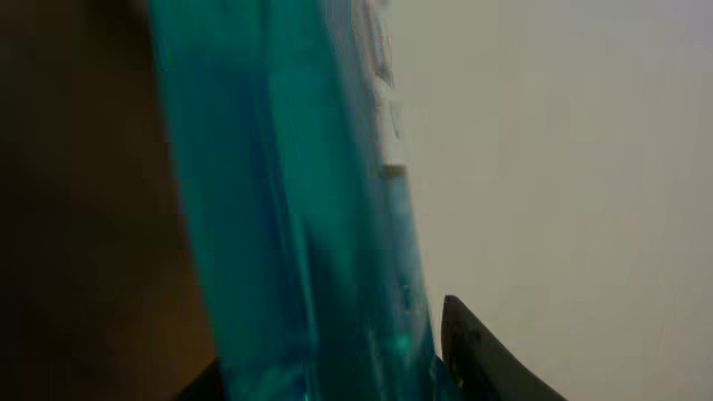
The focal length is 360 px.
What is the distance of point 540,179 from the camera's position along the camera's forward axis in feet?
0.592

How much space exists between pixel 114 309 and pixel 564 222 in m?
0.217

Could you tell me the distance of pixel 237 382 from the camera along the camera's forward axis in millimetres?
62

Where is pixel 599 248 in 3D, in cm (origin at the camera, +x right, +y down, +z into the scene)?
(14.7, 3.0, 21.4)

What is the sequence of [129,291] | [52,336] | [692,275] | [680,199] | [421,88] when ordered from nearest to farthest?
[52,336]
[129,291]
[421,88]
[680,199]
[692,275]

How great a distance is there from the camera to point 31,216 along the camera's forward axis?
0.105 meters

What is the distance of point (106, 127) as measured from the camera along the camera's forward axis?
12.6 cm

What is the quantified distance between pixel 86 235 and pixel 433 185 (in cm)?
15.2

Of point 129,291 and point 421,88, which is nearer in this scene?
point 129,291

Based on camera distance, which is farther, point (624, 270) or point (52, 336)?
point (624, 270)

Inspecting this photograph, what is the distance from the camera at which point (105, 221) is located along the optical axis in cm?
12.3

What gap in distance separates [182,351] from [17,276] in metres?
0.066

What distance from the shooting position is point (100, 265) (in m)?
0.121

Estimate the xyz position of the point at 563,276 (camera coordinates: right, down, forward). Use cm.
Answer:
(14.0, 5.2, 24.0)

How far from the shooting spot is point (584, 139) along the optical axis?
0.160m

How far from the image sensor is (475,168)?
0.181 metres

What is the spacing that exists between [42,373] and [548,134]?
0.202 meters

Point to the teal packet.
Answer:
(289, 201)
